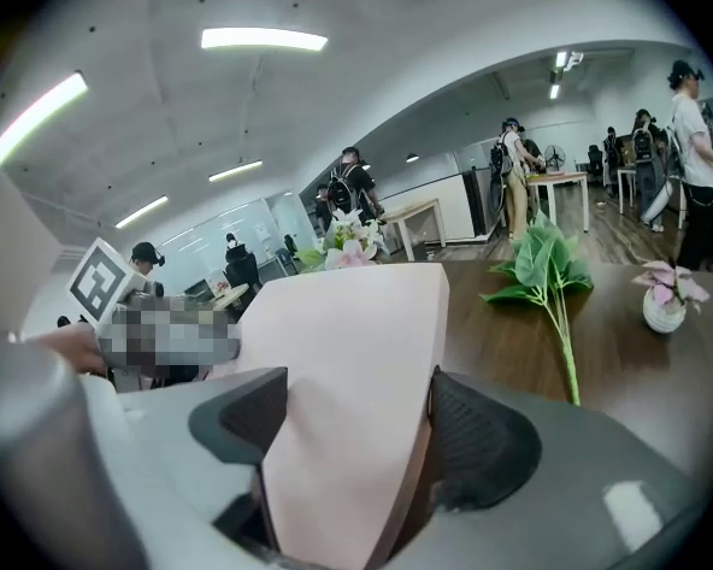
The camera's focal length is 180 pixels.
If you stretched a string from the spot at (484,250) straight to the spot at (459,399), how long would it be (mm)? roughly 2508 millimetres
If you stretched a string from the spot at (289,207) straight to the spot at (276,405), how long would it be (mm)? roughly 6006 millimetres
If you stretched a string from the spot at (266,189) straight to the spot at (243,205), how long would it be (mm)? roughly 780 millimetres
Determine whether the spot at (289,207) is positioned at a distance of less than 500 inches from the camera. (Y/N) Y
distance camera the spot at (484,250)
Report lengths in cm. Depth: 196.8 centimetres.
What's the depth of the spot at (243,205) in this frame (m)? It's roughly 4.212 metres from the lens.
